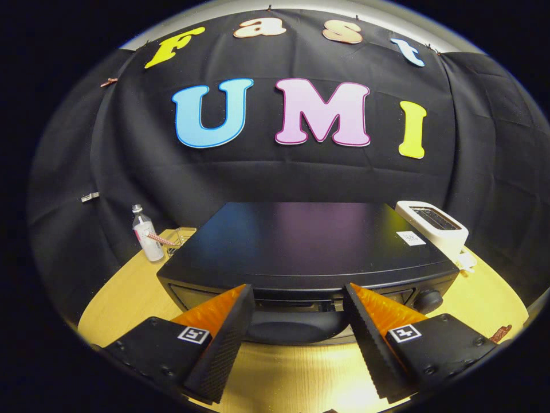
- Pick the farther one: the knob located at (429,300) or the point at (299,81).
- The point at (299,81) is the more distant one.
- Who is nearer to the camera, the black toaster oven located at (303,246) or the point at (148,148)?
- the black toaster oven located at (303,246)
- how far between the black toaster oven located at (303,246) and the point at (334,213)
- ~11.8 centimeters
- camera to the point at (224,250) distance pls
- The camera is 20.0 centimeters from the point at (224,250).
- Quick one: depth of the point at (345,135)?
- Around 62.7 centimeters.
- What is the true 3D distance from the knob located at (429,300) to the point at (345,135)?
- Around 66.8 centimeters, point to point.
- Is the point at (181,253) or is the point at (217,91) the farther one from the camera?
- That's the point at (217,91).
- How far is the point at (334,213) from me, looking through this camera?
- The point at (334,213) sits about 29.0 centimeters away.
